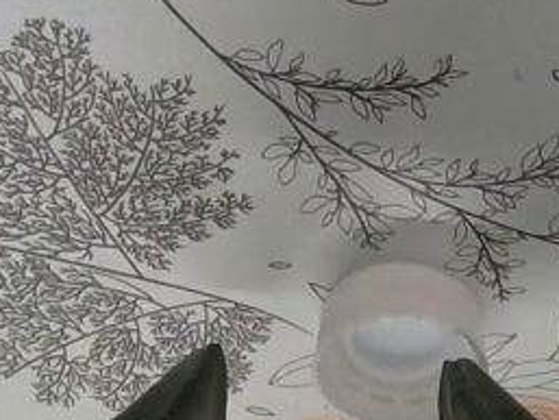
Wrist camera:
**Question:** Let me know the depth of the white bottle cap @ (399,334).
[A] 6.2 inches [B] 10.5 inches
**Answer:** [A] 6.2 inches

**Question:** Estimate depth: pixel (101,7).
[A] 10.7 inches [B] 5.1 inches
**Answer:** [B] 5.1 inches

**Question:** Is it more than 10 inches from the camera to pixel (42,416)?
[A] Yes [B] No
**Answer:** [B] No

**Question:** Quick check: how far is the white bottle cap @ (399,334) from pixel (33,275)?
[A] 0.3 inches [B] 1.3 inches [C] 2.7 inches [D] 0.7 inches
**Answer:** [C] 2.7 inches

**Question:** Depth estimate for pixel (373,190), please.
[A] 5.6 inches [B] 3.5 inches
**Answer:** [A] 5.6 inches

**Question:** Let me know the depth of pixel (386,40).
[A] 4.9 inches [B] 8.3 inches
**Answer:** [A] 4.9 inches

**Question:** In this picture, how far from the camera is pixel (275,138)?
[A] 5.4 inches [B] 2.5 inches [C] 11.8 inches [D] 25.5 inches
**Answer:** [A] 5.4 inches

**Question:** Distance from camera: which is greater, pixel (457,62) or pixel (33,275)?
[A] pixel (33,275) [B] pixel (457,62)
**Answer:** [A] pixel (33,275)

